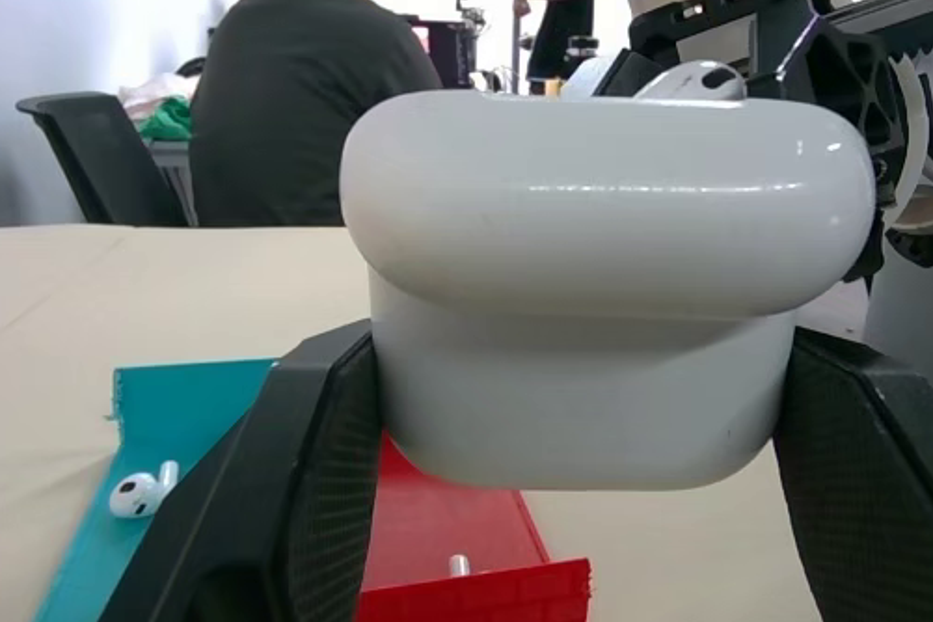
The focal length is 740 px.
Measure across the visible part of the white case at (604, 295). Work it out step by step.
Real size ≈ 4.6 cm
Edge pixels: (600, 487), (610, 98)
Size in pixels = √((610 - 600)² + (487 - 98)²) = 389 px
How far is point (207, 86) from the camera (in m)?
1.078
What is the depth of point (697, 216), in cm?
7.0
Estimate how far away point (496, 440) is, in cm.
8.7
